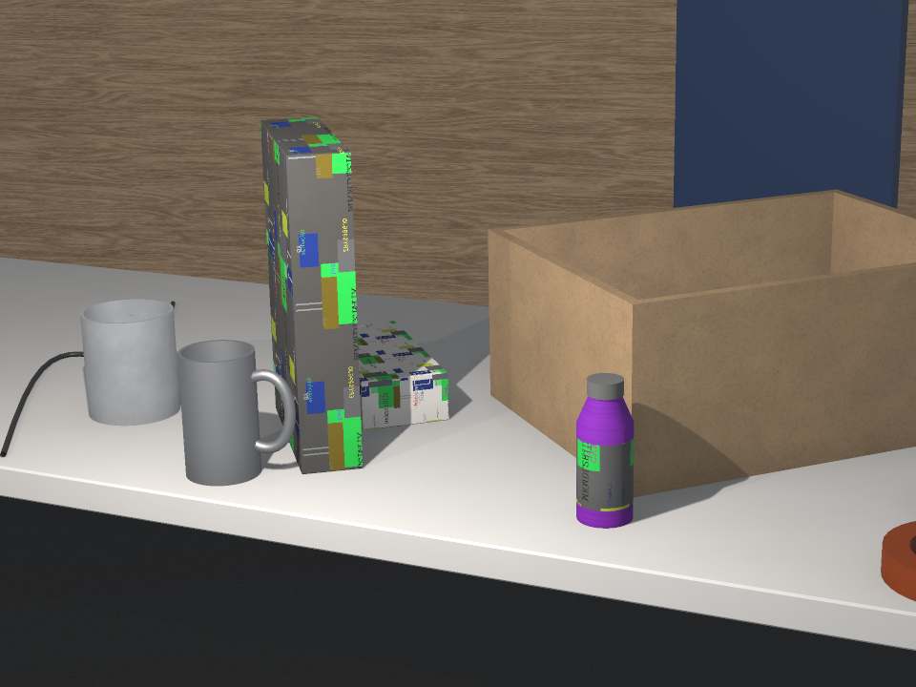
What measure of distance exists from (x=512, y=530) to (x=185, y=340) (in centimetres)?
65.4

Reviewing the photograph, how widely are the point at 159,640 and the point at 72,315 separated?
38.26 inches

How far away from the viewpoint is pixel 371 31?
180.48 inches

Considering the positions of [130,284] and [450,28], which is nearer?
[130,284]

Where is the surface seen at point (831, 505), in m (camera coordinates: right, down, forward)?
(0.311, 0.135, 1.440)

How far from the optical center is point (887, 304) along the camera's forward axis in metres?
1.513

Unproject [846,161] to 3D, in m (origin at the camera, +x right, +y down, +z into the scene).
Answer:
(0.830, -0.388, 3.692)

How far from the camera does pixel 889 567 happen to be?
1.283 m

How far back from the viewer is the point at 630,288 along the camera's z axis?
5.728ft

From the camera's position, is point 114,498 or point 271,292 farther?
point 271,292

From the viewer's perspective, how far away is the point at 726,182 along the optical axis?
3814 millimetres

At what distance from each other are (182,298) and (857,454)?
0.902 m

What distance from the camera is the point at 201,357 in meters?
1.535

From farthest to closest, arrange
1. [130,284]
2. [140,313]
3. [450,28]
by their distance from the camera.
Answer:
[450,28]
[130,284]
[140,313]

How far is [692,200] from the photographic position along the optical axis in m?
3.858

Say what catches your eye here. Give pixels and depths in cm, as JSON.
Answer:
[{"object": "box", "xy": [398, 379], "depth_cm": 163.3}]

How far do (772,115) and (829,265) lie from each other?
196.3 centimetres

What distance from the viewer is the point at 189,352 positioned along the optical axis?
152.4 cm
